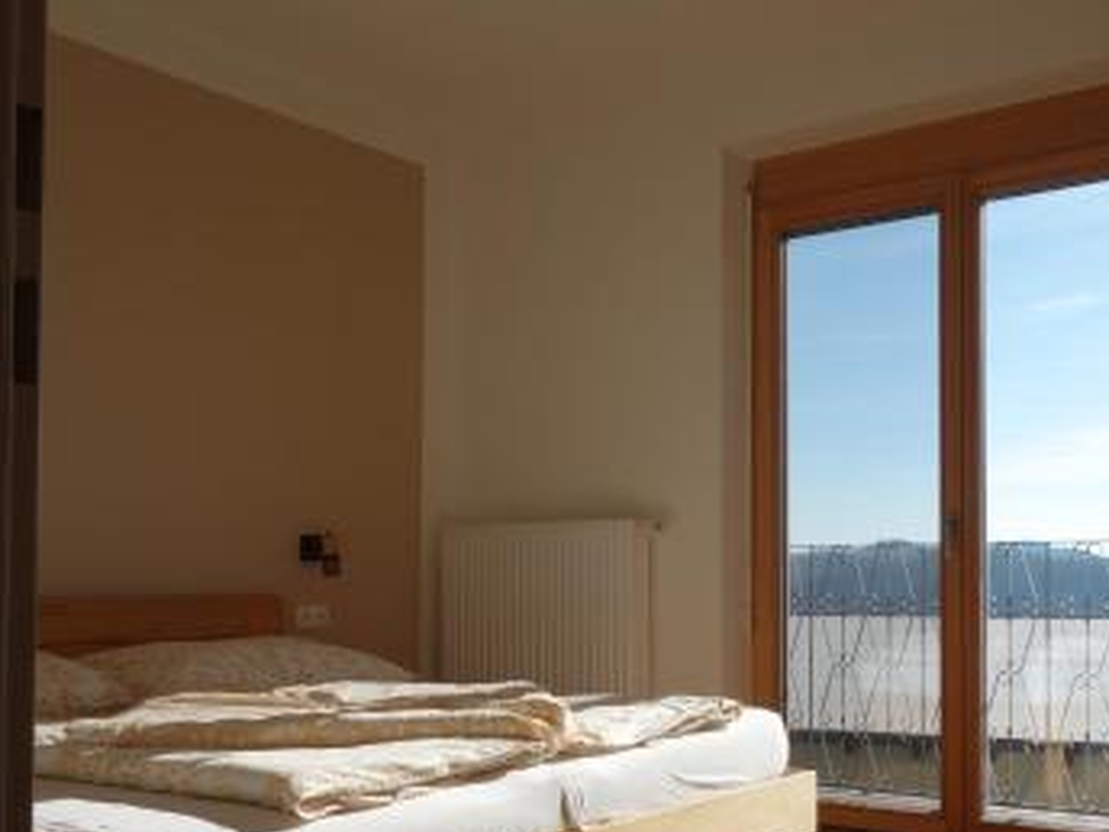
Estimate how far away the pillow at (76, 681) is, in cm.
322.8
